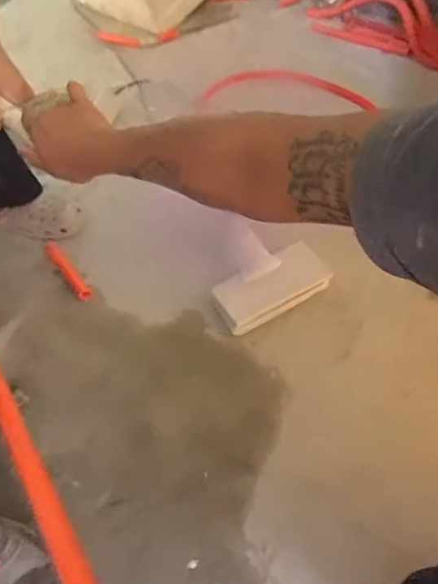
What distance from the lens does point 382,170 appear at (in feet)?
0.84

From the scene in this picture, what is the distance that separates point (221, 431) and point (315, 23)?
44.75 inches

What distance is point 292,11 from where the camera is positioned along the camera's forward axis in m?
1.37

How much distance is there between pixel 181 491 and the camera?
749mm

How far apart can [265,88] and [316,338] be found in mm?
678

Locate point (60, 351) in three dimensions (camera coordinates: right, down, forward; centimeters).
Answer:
(-28.0, 11.5, 91.3)

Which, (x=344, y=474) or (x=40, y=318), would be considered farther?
(x=40, y=318)

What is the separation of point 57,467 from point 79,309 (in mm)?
293

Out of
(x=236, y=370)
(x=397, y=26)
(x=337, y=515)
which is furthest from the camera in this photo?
(x=397, y=26)

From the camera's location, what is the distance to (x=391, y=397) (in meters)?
0.80

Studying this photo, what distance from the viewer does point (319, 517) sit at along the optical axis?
70.3 cm

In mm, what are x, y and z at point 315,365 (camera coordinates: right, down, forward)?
(177, 136, 846)

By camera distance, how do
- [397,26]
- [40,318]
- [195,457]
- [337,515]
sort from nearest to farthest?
1. [337,515]
2. [195,457]
3. [40,318]
4. [397,26]

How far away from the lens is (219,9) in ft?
4.56

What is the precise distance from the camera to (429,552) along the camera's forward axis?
648mm

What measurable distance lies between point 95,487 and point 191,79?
0.97 meters

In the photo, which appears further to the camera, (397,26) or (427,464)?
(397,26)

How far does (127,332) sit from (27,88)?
425 millimetres

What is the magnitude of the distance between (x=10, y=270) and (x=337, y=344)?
0.71 m

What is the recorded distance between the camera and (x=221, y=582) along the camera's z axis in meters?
0.69

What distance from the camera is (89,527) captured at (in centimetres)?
73.2

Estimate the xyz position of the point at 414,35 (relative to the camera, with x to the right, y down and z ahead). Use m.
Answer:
(0.498, -0.636, 1.210)

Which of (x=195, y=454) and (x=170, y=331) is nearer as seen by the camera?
(x=195, y=454)
